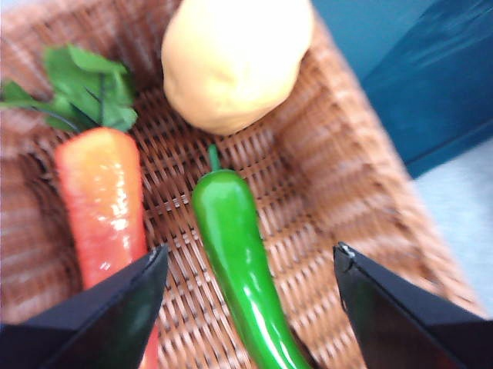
How far do the arm's fingertips sit from the tan potato?
1. 0.9 in
2. 1.8 in
3. 3.4 in
4. 6.5 in
Answer: 3. 3.4 in
How far to the side of the end effector does the glossy green pepper lie (inches)?
Answer: 0.3 in left.
With respect to the gripper, is the wicker basket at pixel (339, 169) located on the left or on the right?
1. left
2. right
Answer: 2. right
In tool terms, how much left/right and up/down until the tool tip points at the red-orange carrot?
1. 2.9 in left and 0.3 in up
2. 2.9 in right and 0.3 in up
Answer: 1. 2.9 in left and 0.3 in up
The wicker basket — depth?
1. 11.5 in
2. 7.4 in
Answer: 2. 7.4 in
How far do you have to raise or lower the gripper, in its own frame, to point straight at the wicker basket (inches)?
Answer: 0.5 in up.
